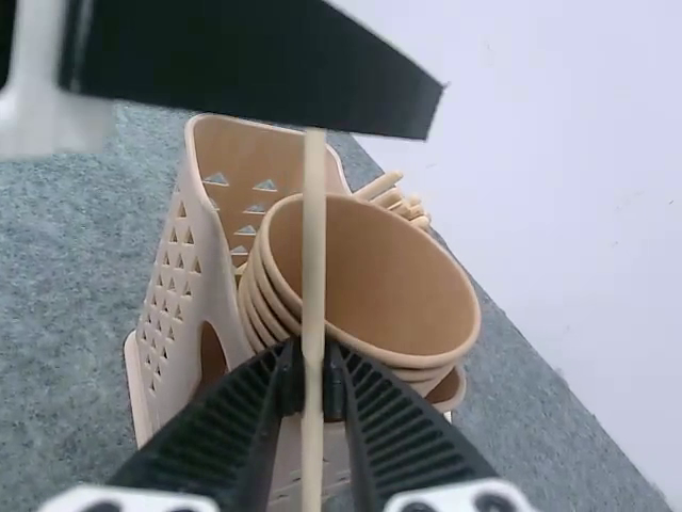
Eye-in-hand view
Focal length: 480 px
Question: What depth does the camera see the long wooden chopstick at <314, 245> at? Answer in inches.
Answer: 5.2

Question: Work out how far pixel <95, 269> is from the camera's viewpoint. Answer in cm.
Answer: 36.7

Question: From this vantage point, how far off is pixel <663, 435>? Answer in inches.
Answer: 20.0

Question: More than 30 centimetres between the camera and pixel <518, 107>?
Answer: yes

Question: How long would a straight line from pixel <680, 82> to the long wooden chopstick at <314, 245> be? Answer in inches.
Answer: 20.4

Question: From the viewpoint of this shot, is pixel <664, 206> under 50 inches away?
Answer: yes

